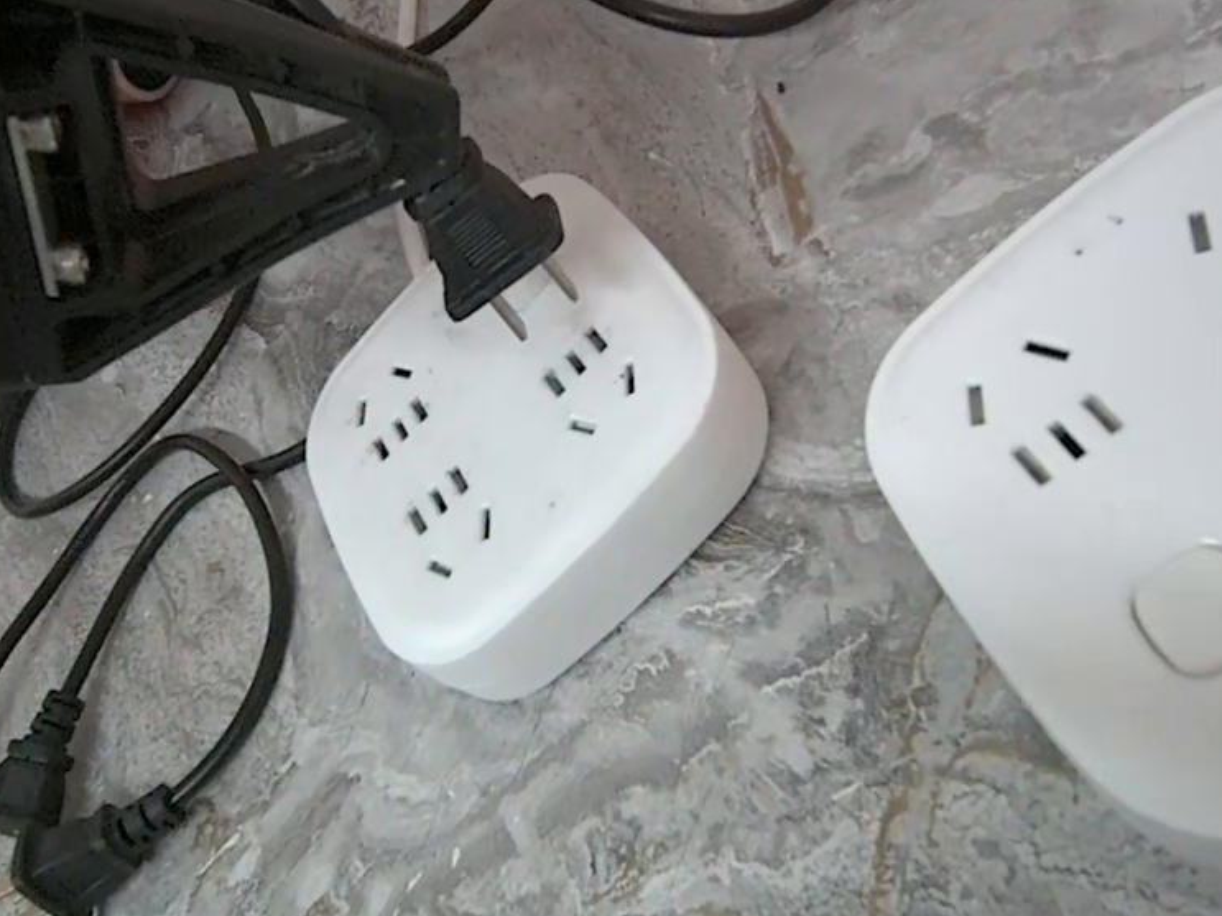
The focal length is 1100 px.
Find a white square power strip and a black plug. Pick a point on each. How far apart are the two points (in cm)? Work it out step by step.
White square power strip: pixel (535, 458), depth ≈ 23.6 cm
Black plug: pixel (20, 800), depth ≈ 31.0 cm
Gap across the image ≈ 17.2 cm
Depth gap = 31.0 − 23.6 = 7.4 cm
Distance = √(gap across the image² + depth gap²) = √(17.2² + 7.4²) = 18.7 cm
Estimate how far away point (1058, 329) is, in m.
0.18
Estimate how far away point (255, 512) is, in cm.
31.7
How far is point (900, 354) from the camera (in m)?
0.20
